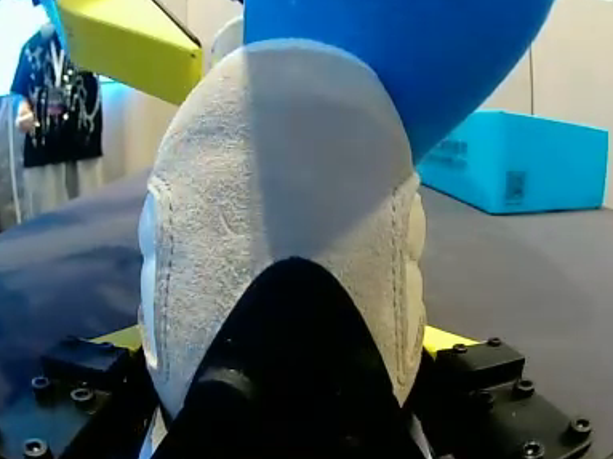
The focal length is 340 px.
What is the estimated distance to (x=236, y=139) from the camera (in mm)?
64

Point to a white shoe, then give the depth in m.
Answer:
(279, 208), 0.065 m

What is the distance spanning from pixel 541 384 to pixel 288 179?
0.157 meters

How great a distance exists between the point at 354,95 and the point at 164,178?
0.045 m

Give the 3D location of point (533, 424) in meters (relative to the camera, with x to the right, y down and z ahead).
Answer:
(0.047, 0.042, 0.049)

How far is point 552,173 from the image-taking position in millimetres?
406

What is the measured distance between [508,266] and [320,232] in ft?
0.855

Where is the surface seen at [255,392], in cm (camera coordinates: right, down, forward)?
(-0.9, 3.1, 5.7)

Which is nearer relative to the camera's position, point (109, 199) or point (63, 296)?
point (63, 296)

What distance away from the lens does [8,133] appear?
1.517 metres

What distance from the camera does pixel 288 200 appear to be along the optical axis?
0.065 metres

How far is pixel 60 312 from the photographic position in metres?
0.169

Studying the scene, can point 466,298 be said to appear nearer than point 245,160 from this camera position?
No

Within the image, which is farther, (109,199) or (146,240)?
(109,199)

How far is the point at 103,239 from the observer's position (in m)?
0.304

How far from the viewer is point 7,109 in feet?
4.813

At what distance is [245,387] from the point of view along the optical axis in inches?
2.26
